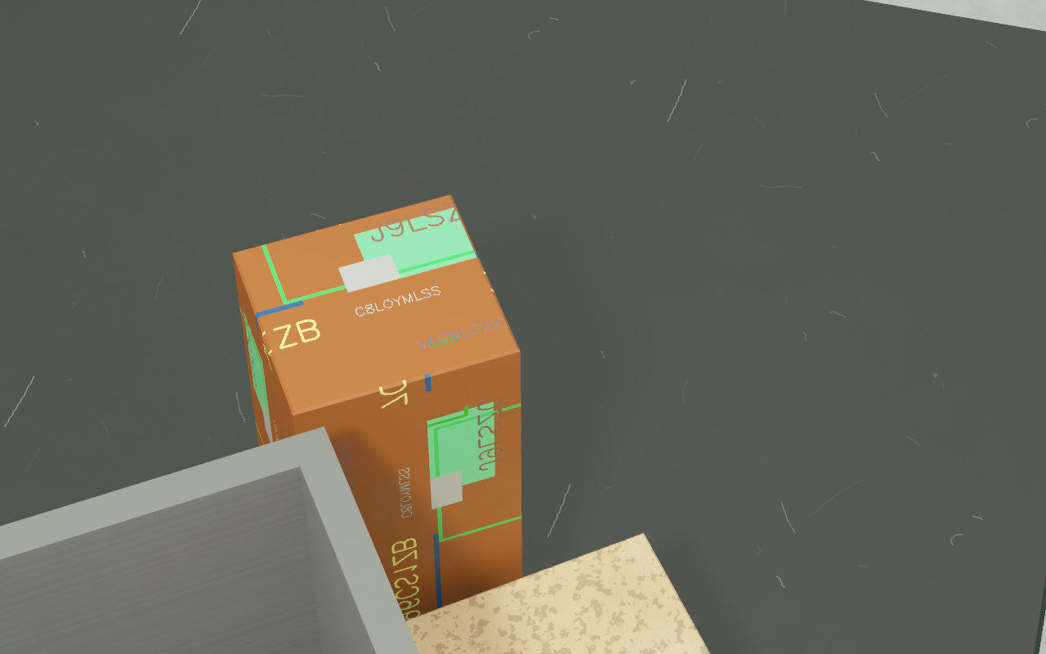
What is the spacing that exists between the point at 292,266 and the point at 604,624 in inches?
6.41

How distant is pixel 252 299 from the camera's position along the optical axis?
0.85 meters

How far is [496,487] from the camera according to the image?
0.89 m

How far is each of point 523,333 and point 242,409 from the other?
0.379ft

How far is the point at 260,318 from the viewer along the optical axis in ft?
2.76

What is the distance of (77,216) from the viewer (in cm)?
112.9

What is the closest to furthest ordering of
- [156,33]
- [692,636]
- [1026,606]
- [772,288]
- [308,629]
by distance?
[308,629], [692,636], [1026,606], [772,288], [156,33]

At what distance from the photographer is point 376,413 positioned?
0.83m

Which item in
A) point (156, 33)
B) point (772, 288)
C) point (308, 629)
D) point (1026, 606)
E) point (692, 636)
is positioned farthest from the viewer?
point (156, 33)

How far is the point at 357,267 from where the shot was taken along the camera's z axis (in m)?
0.85

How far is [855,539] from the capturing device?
1.03 metres

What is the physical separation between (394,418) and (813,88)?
1.290 ft

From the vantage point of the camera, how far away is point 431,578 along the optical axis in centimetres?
91.4

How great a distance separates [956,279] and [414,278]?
13.01 inches

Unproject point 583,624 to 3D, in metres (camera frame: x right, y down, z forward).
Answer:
(0.020, 0.099, 0.909)

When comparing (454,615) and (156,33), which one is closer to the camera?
(454,615)

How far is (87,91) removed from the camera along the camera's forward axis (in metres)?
1.17

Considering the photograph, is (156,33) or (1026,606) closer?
(1026,606)

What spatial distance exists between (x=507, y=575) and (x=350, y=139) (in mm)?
286

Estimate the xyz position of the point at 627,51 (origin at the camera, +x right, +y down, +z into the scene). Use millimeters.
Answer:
(45, -119, 1185)

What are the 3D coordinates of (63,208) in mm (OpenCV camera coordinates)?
(-189, -49, 1132)

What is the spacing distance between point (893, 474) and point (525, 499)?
0.462ft

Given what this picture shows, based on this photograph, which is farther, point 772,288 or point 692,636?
point 772,288
